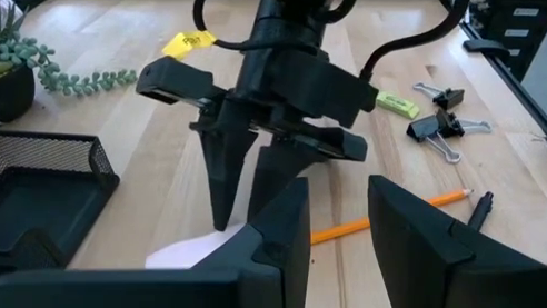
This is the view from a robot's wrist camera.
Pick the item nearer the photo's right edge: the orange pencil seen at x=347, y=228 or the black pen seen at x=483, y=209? The black pen.
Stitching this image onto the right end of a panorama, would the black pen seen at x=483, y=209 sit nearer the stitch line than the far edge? No.
